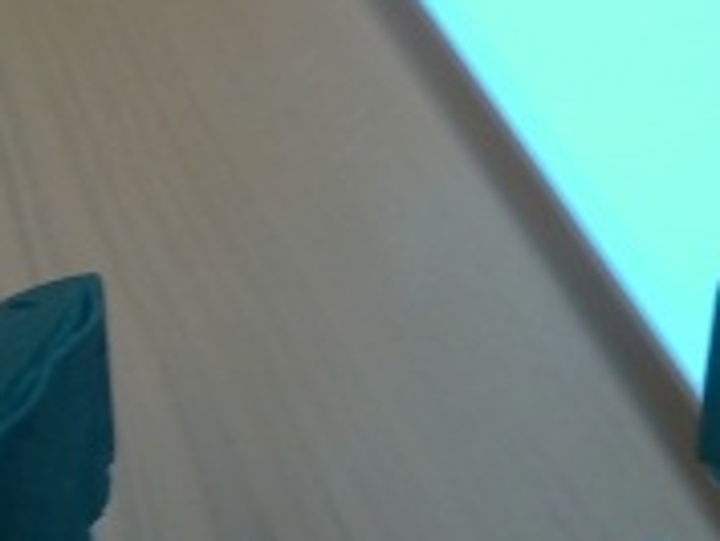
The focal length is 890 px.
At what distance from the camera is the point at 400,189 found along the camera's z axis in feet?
0.740

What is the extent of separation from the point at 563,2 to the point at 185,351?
0.526ft

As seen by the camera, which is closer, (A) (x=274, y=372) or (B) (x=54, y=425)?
(B) (x=54, y=425)

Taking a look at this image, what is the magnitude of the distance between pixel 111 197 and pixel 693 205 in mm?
150

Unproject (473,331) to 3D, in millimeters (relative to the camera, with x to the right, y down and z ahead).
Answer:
(26, 14, 207)

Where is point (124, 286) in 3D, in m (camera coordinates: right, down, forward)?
(-0.055, 0.004, 0.203)

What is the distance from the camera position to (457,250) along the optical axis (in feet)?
0.715

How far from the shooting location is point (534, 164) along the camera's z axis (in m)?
0.225

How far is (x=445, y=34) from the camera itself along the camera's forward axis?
257 mm

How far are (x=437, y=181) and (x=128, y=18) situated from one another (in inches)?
3.88

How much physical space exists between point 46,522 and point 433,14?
0.705ft

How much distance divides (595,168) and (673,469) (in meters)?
0.084

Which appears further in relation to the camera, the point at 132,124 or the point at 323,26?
the point at 323,26

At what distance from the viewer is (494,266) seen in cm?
21.7

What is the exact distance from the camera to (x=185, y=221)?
21.4 cm

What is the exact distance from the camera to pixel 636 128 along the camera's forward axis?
0.814 ft

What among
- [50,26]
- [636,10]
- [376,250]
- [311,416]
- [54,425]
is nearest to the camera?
[54,425]

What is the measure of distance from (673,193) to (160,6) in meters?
0.150

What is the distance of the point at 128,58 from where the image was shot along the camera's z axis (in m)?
0.238

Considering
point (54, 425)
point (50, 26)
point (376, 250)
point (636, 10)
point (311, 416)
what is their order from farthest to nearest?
point (636, 10), point (50, 26), point (376, 250), point (311, 416), point (54, 425)

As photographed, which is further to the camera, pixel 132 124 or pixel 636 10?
pixel 636 10

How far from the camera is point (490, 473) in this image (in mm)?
190

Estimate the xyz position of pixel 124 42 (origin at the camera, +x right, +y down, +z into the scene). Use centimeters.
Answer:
(-6.5, -6.3, 24.1)
